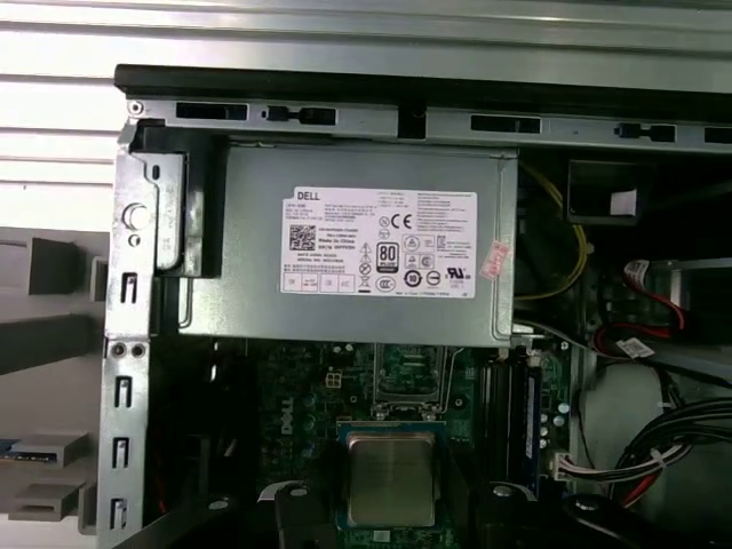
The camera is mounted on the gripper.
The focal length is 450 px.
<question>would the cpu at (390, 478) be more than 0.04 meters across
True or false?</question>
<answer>false</answer>
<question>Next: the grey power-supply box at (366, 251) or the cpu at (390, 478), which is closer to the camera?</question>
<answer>the cpu</answer>
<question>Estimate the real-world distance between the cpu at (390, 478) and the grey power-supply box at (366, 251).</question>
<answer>0.084 meters</answer>
